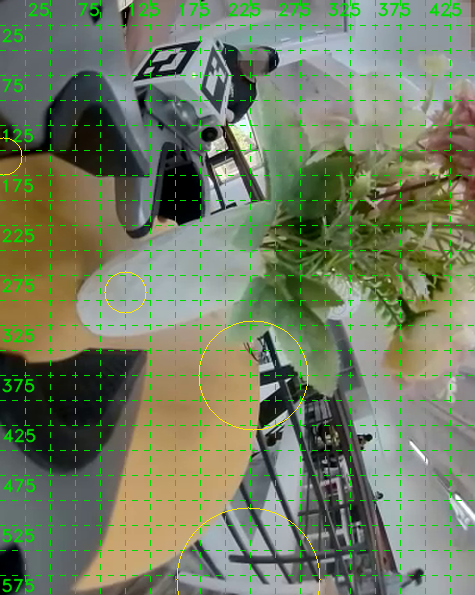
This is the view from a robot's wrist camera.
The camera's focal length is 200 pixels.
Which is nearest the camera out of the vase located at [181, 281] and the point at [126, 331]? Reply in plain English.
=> That's the vase located at [181, 281].
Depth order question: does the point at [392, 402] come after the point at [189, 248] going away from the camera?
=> Yes
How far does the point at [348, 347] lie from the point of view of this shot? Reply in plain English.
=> 206.5 inches or so.
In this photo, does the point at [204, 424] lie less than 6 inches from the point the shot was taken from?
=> No
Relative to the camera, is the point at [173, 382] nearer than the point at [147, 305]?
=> No
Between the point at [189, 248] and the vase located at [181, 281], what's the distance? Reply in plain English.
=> approx 0.9 inches
